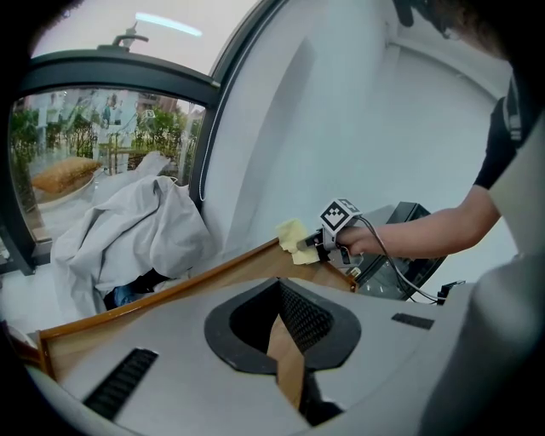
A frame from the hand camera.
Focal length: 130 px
The range from the camera to the cloth at pixel (293,235) is 15.5 inches.
The spot at pixel (325,247) sits 11.3 inches from the camera.
From the spot at pixel (186,172) to the spot at pixel (231,243) it is 18.1 inches.
The z-distance from the camera to the spot at pixel (242,111) is 13.3 inches.
Out of the spot at pixel (378,248) and the spot at pixel (186,172), closest to the camera is the spot at pixel (378,248).
The spot at pixel (313,301) lies at roughly 2.6 inches from the camera.
From the lens, the spot at pixel (174,254) is about 11.4 inches away.
Seen from the camera, the spot at pixel (231,243) lies at a depth of 19.7 inches.
